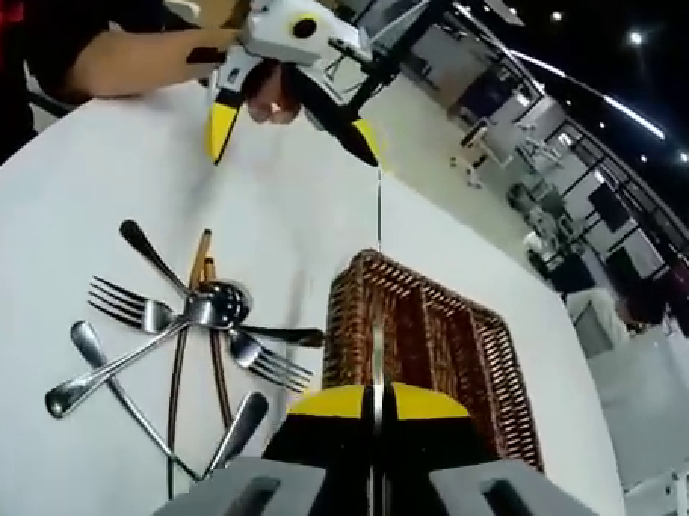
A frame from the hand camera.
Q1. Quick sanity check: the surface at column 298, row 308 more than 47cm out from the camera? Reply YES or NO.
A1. NO

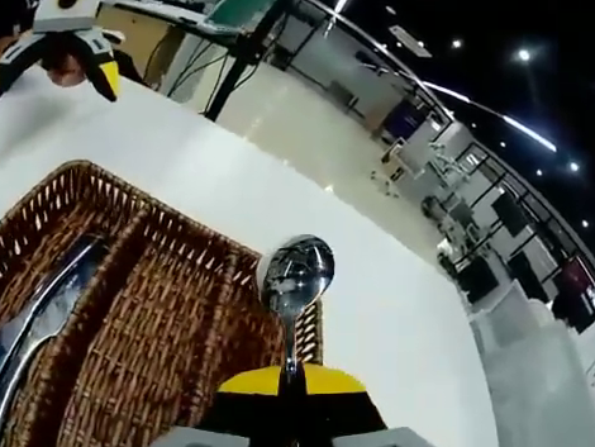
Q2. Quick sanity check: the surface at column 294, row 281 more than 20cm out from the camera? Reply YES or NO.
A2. NO

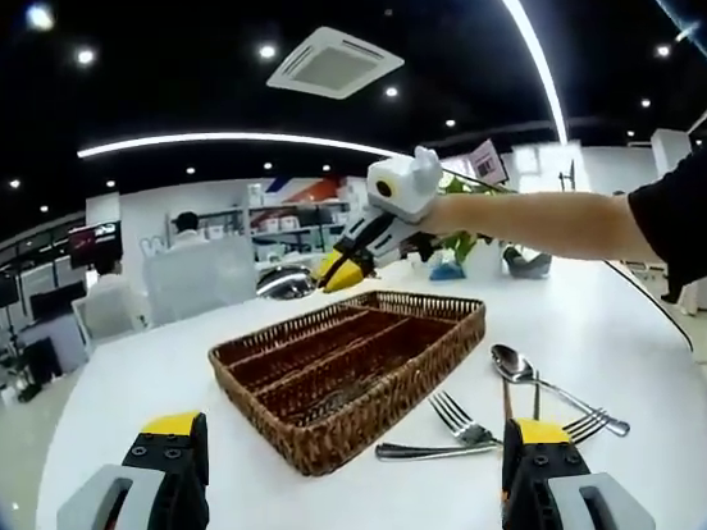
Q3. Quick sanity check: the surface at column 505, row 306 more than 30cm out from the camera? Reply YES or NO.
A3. YES

